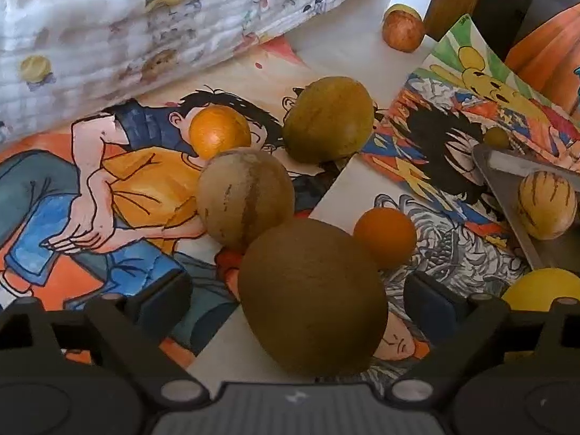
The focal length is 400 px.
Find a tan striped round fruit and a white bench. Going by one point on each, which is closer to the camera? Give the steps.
Tan striped round fruit: pixel (245, 196), depth ≈ 16.7 cm
White bench: pixel (347, 51), depth ≈ 47.1 cm
Depths: 16.7 < 47.1
Answer: tan striped round fruit
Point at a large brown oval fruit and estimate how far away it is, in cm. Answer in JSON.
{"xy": [313, 298], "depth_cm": 12.6}
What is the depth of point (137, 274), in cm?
15.5
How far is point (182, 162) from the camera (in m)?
0.224
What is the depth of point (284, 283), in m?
0.129
